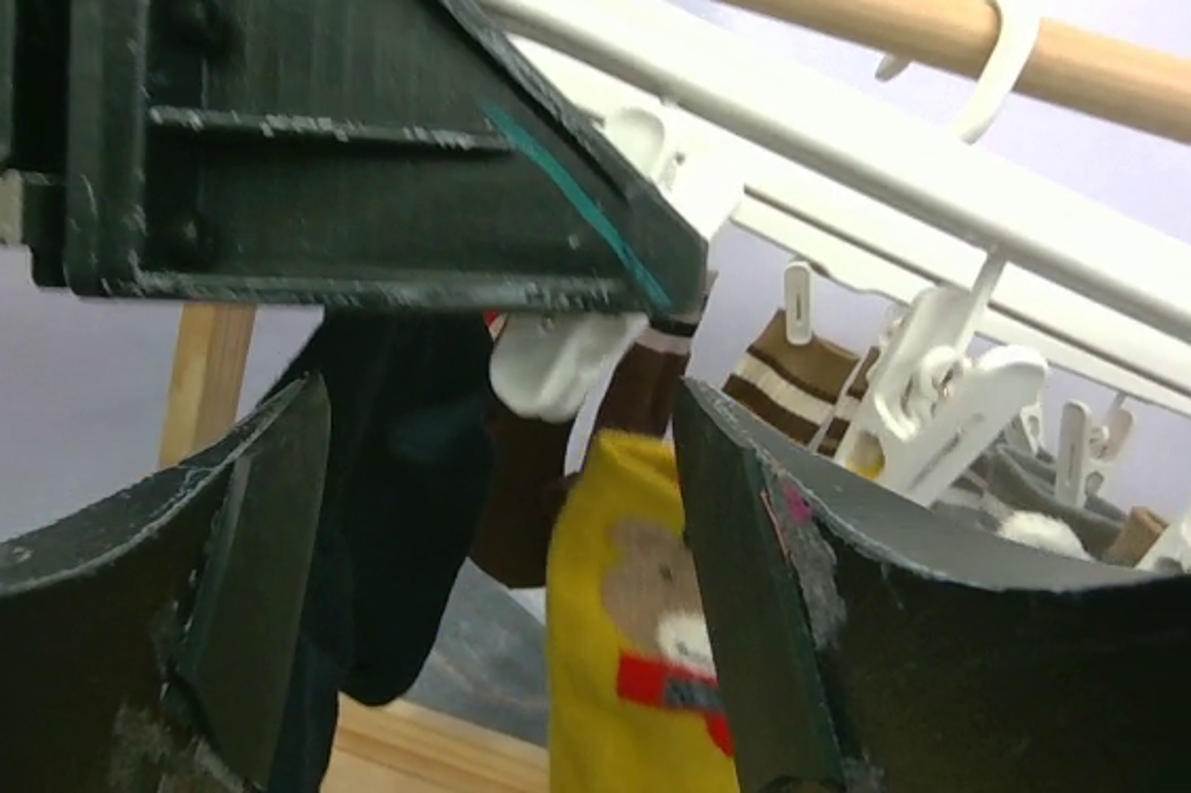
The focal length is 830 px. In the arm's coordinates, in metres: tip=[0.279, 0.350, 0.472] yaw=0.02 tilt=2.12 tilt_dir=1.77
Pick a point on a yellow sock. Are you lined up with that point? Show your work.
Yellow sock: pixel (635, 707)
Spot straight below the gripper: (502, 404)
Gap right in the image ≈ 0.053 m
Gap up in the image ≈ 0.019 m (measured parallel to the ground, though from here the point appears below the landing spot)
Image right, in the arm's axes = (cos(yaw), sin(yaw)) = (cos(0.02), sin(0.02)) = (1.000, 0.020)
Image up, in the arm's axes = (-sin(yaw), cos(yaw)) = (-0.020, 1.000)
Move = gap right × image right + gap up × image up = 0.053 × (1.000, 0.020) + 0.019 × (-0.020, 1.000) = (0.053, 0.020) m
New position = tip + move = (0.279, 0.350) + (0.053, 0.020) = (0.332, 0.370) m
Length of the move = √(0.053² + 0.020²) = 0.057 m
Lined up (within 0.02 m)? 0.057 ≥ 0.02, so no
